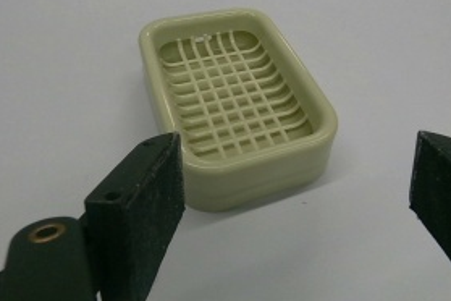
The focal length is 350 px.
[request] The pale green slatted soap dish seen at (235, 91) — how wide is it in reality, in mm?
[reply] approx. 84 mm
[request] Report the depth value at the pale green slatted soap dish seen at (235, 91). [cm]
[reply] approx. 20.8 cm
